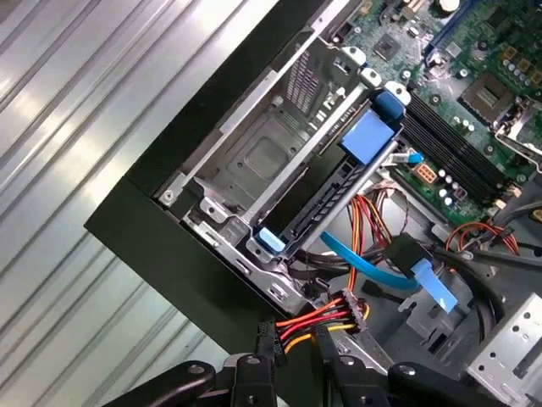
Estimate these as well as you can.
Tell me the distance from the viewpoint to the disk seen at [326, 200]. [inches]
8 inches.
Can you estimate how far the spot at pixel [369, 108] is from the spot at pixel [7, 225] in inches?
15 inches.
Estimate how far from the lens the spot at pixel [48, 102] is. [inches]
14 inches.
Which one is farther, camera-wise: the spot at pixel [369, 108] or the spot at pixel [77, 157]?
The spot at pixel [77, 157].
